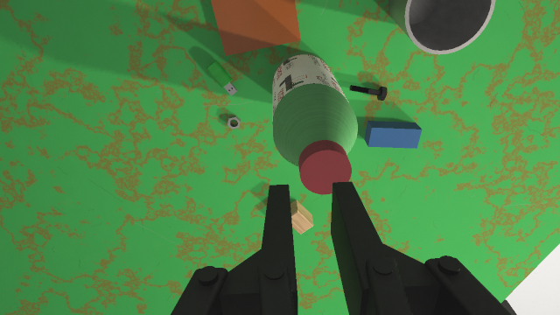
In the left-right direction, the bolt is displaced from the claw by 0.089 meters to the right.
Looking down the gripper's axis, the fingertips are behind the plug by 0.250 meters.
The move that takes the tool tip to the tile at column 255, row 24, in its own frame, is 0.028 meters to the left, 0.025 meters up and 0.254 meters forward.
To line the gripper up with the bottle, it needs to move 0.013 meters to the right.
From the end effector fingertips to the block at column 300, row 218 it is 0.305 meters.
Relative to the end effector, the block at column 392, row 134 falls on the right.
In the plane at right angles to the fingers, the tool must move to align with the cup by 0.140 meters to the right and 0.029 meters up.
